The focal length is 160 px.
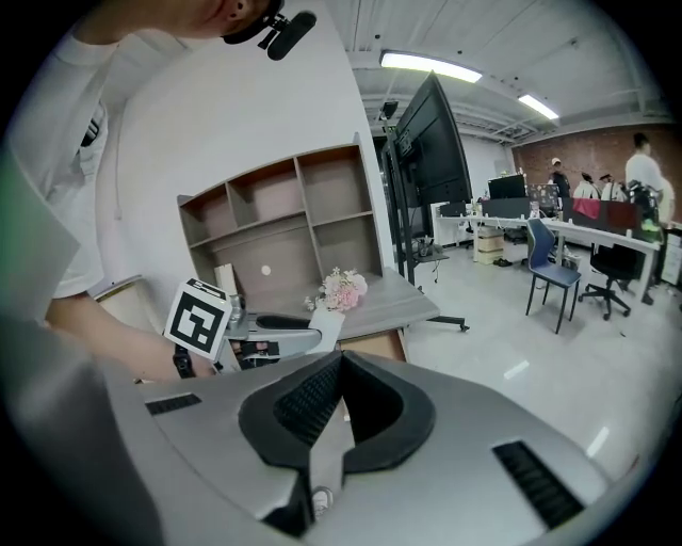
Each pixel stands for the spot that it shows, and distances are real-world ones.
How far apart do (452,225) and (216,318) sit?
14.147 feet

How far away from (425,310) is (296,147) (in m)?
0.830

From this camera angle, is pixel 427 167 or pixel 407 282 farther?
pixel 427 167

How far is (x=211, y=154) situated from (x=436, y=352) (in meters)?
1.880

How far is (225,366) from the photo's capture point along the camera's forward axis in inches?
5.73

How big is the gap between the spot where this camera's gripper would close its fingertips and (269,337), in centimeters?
11.0

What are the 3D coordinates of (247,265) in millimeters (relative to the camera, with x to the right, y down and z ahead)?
(-497, -24, 773)

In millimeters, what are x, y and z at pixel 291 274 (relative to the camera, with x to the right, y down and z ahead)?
(-260, 26, 798)

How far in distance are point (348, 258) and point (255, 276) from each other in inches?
19.92

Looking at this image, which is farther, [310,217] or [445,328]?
[445,328]

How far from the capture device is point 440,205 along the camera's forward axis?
3.012m

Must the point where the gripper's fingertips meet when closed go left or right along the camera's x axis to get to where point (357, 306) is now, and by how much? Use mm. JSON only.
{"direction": "right", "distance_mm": 55}

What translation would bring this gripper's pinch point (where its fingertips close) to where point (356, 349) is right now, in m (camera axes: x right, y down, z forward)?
(0.051, 0.196, 0.362)

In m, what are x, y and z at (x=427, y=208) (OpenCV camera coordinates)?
(1.940, -1.384, 3.262)

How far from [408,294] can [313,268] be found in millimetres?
475

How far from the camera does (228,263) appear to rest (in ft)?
2.509

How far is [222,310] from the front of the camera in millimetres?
142

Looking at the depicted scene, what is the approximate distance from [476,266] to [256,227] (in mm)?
3020

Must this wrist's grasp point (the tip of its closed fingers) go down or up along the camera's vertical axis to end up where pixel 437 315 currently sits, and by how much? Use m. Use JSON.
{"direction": "down", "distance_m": 0.066}

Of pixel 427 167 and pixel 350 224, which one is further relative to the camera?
pixel 427 167

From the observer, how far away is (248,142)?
59.3 centimetres

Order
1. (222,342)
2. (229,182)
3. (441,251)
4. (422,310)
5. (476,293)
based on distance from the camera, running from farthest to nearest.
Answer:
1. (441,251)
2. (476,293)
3. (229,182)
4. (422,310)
5. (222,342)

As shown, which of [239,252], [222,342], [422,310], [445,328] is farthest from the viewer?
[445,328]

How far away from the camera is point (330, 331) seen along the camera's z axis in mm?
229

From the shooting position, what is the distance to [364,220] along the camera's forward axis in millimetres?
729

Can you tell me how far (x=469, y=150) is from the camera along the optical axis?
2651 mm

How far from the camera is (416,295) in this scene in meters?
0.472
